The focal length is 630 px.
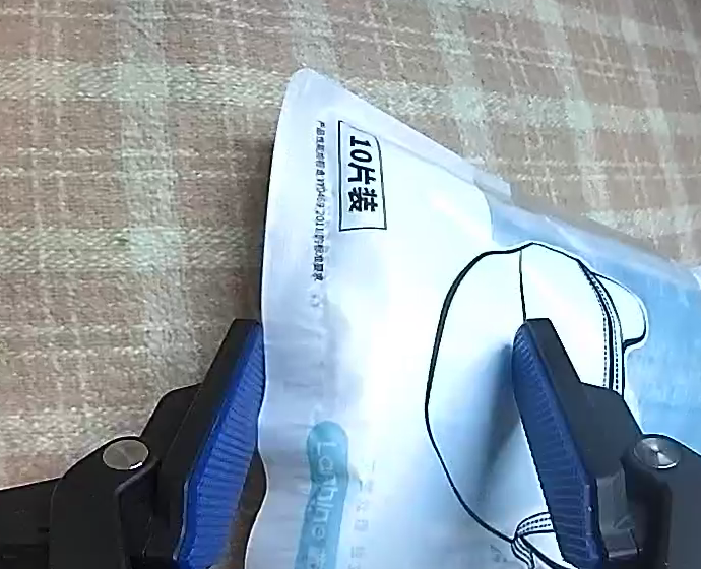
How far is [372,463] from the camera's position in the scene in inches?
4.66

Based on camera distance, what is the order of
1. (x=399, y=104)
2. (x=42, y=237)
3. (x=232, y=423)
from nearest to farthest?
(x=232, y=423) < (x=42, y=237) < (x=399, y=104)

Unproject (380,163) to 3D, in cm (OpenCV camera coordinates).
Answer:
(0.6, -2.4, 12.4)

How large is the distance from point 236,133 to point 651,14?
0.18 m

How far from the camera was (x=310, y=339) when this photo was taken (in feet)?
0.39

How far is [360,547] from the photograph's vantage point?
11.6cm

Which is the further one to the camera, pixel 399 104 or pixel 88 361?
pixel 399 104

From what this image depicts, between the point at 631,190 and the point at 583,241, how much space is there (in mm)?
55

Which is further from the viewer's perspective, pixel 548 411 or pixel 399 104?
pixel 399 104

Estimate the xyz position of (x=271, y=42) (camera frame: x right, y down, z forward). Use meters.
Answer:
(-0.020, -0.058, 0.142)

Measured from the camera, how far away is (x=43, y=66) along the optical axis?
0.12 metres

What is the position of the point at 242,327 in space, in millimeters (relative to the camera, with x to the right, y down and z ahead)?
(-20, 8, 117)

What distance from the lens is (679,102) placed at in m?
0.21

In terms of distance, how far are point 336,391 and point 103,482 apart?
5.2 centimetres

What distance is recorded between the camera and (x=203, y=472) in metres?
0.08

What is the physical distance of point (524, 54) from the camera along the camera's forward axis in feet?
0.58

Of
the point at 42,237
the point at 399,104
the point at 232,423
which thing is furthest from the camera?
the point at 399,104

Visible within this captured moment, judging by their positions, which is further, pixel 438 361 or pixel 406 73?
pixel 406 73

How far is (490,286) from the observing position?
0.423 feet

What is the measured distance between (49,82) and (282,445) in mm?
90

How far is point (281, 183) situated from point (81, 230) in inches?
1.74

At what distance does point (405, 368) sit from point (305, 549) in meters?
0.04

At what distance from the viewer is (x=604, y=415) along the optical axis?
0.09 m
